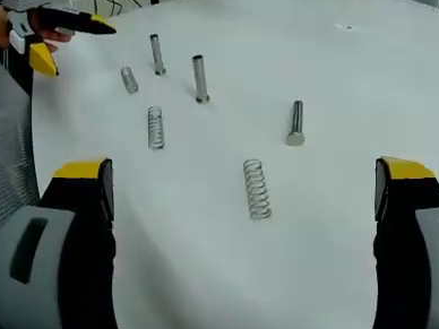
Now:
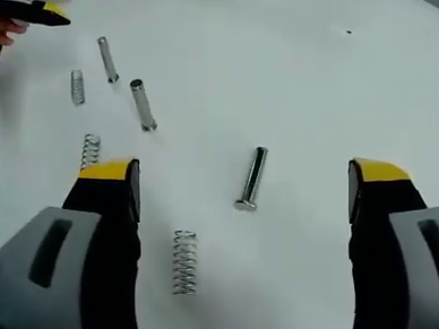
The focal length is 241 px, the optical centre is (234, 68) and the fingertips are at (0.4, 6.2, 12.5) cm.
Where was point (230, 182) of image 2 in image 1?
[278, 127]
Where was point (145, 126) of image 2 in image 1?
[199, 98]
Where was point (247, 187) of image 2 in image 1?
[293, 126]
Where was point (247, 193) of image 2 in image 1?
[294, 128]
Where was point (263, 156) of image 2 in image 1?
[300, 106]
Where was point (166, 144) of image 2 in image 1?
[219, 110]
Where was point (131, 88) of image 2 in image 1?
[193, 61]
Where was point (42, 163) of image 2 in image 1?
[106, 138]
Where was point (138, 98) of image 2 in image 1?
[198, 71]
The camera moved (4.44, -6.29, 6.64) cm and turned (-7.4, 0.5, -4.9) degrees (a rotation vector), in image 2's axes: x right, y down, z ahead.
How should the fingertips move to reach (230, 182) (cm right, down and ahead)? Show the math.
Match in image 1: (278, 127)
Lens distortion: too large to triangulate
Depth by eye ≈ 18.8 cm
Right of the camera ≈ -0.4 cm
Down from the camera ≈ 9.8 cm
From the fingertips = (right, down, depth) − fingertips = (-0.4, 9.8, 18.8) − (0.4, 6.2, 12.5) = (-0.8, 3.6, 6.3) cm
Would the fingertips close on that exact spot? no
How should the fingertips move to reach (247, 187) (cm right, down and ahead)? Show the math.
Match in image 1: (293, 126)
Lens distortion: too large to triangulate
Depth by eye ≈ 17.8 cm
Right of the camera ≈ 1.0 cm
Down from the camera ≈ 9.7 cm
From the fingertips = (right, down, depth) − fingertips = (1.0, 9.7, 17.8) − (0.4, 6.2, 12.5) = (0.6, 3.5, 5.3) cm
Would the fingertips close on that exact spot? no
